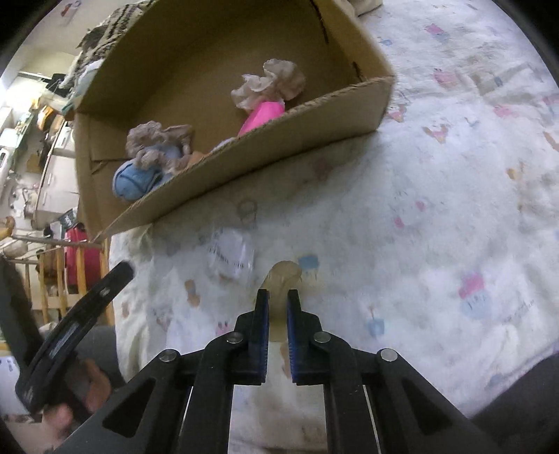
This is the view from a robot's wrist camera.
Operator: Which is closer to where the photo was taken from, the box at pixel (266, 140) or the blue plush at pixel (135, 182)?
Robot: The box is closer to the camera.
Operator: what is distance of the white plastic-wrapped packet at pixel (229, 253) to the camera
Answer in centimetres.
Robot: Roughly 15.7 centimetres from the viewpoint.
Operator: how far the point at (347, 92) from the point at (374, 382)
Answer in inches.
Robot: About 4.2 inches apart.
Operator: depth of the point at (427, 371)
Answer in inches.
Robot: 3.2 inches or so.
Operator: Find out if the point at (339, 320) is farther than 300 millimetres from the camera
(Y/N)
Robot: N
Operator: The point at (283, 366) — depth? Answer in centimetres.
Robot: Its depth is about 13.6 centimetres.
